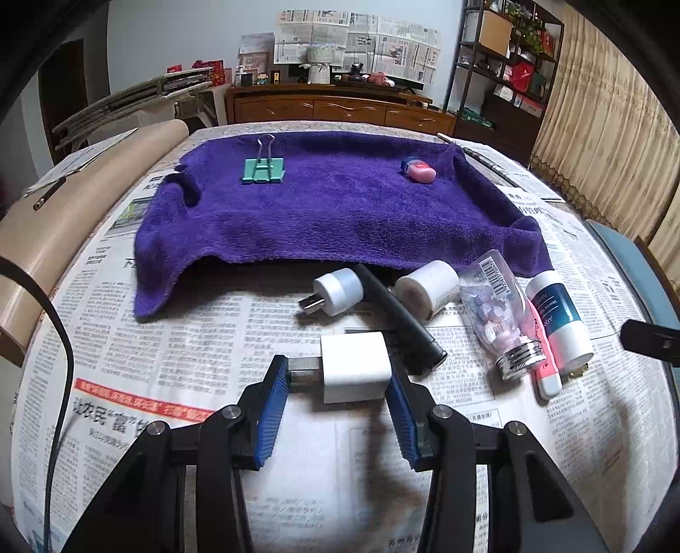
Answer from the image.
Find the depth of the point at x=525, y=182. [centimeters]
37.2 cm.
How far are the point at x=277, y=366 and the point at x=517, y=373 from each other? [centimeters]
12.8 cm.
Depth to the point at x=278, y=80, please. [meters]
1.389 m.
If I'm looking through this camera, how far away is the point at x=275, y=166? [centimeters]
23.6 cm.
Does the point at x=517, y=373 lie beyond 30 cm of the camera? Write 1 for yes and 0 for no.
0
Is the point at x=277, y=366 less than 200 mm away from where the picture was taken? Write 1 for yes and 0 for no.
1
